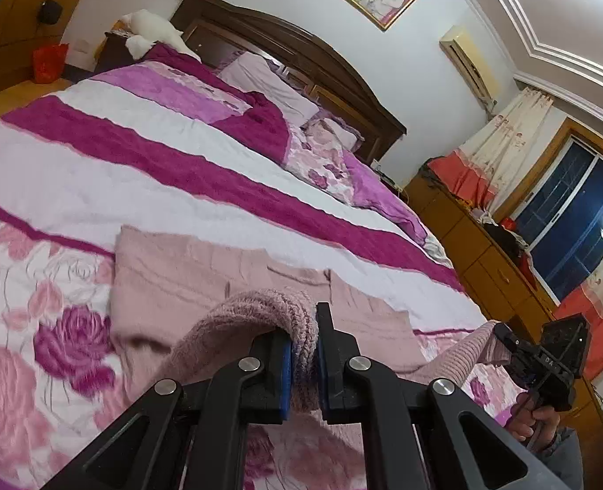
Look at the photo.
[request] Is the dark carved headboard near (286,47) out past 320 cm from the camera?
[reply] no
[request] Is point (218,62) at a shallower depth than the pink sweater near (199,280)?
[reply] no
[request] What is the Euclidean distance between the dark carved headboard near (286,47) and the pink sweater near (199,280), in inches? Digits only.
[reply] 74.5
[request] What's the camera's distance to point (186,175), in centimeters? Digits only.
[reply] 48.2
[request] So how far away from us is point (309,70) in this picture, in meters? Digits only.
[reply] 1.692
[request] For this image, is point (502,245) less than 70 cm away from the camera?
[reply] no
